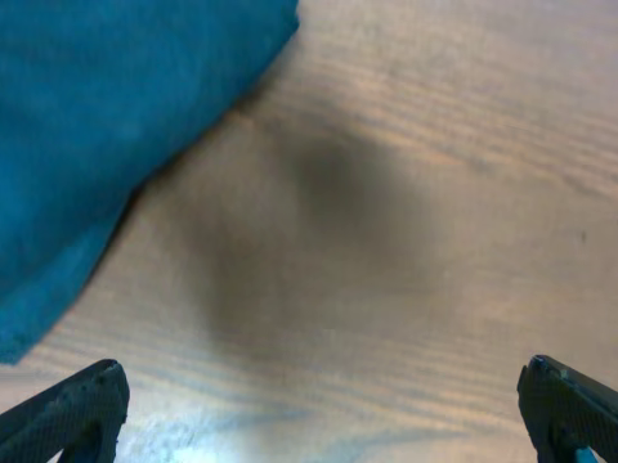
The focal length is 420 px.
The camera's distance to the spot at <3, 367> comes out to 23.7 centimetres.
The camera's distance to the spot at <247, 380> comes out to 25.0 centimetres.
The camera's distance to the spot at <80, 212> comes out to 19.5 centimetres.
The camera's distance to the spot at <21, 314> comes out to 21.3 centimetres.
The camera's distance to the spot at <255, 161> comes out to 29.1 centimetres.
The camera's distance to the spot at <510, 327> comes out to 27.8 centimetres.
